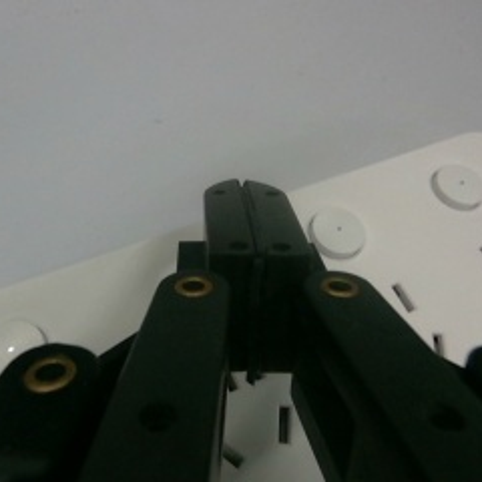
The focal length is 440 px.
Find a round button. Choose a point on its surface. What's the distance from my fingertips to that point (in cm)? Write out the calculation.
Where the fingertips would meet: at (230, 222), depth ~ 10.8 cm
Round button: at (336, 227), depth ~ 11.7 cm
Forward = object depth - fingertip depth = 11.7 - 10.8 = 0.9 cm
Right of the fingertips ~ 2.9 cm
Down from the fingertips ~ 0.1 cm
Straight-line distance = sqrt(forward**2 + right**2 + down**2) = sqrt(0.9**2 + 2.9**2 + 0.1**2) = 3.0 cm
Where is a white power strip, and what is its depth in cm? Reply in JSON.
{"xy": [450, 223], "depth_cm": 12.2}
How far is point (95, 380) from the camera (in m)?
0.062
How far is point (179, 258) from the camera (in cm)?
9.2
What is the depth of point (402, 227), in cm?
12.1
